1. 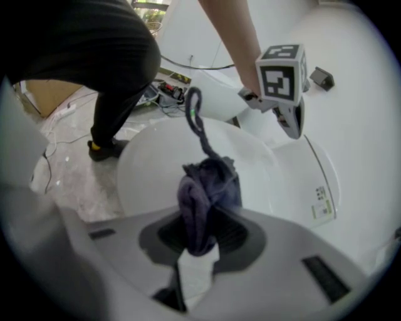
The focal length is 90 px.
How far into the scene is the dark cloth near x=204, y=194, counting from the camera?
The dark cloth near x=204, y=194 sits 95 mm from the camera.
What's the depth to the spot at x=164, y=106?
From where the picture was taken, the spot at x=164, y=106 is about 819 mm away.
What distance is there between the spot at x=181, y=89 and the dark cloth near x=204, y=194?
The spot at x=181, y=89 and the dark cloth near x=204, y=194 sit about 1128 mm from each other.
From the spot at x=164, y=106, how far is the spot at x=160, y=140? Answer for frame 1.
The distance from the spot at x=164, y=106 to the spot at x=160, y=140 is 860 mm.
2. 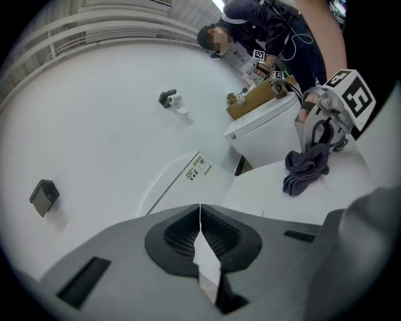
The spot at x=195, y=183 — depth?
The spot at x=195, y=183 lies at roughly 357 mm from the camera.
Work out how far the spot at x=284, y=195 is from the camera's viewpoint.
Seen from the camera, the spot at x=284, y=195 lies at a depth of 178 mm.
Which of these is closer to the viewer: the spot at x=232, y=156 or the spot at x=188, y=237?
Weighing the spot at x=232, y=156 against the spot at x=188, y=237 for camera distance, the nearer is the spot at x=188, y=237.
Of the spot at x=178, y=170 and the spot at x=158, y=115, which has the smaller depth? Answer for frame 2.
Between the spot at x=178, y=170 and the spot at x=158, y=115, the lens is nearest to the spot at x=178, y=170.
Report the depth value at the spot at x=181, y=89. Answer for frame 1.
As far as I can tell, the spot at x=181, y=89 is 879 mm from the camera.
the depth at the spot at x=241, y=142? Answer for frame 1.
From the lens, the spot at x=241, y=142 is about 288 mm away.
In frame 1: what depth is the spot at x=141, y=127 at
The photo places the spot at x=141, y=127 at a depth of 630 mm.
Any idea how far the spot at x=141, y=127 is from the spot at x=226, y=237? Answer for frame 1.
The distance from the spot at x=141, y=127 to the spot at x=226, y=237 is 800 mm.
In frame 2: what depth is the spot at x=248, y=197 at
The spot at x=248, y=197 is at a depth of 253 mm.
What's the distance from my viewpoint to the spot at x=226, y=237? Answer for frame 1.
The range from the camera to the spot at x=226, y=237 is 73 mm.
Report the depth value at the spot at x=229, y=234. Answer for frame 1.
The camera sees the spot at x=229, y=234 at a depth of 70 mm.
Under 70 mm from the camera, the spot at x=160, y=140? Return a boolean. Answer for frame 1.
False
